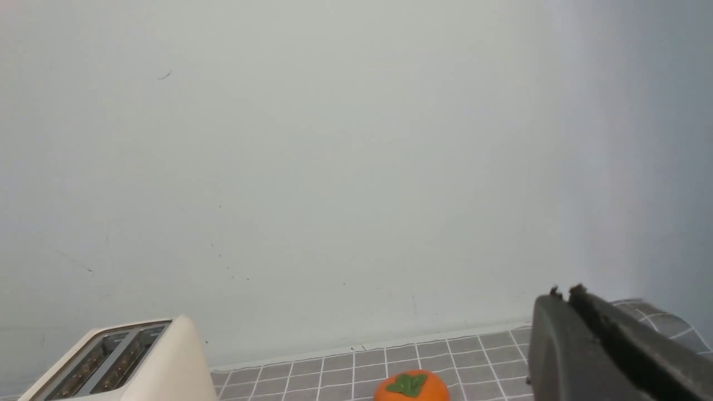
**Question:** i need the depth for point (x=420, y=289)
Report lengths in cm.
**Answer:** 75.0 cm.

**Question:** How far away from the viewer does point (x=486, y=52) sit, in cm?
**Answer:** 64.4 cm.

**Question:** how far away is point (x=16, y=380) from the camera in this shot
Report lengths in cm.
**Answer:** 79.6 cm.

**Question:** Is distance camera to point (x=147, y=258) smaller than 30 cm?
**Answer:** No.

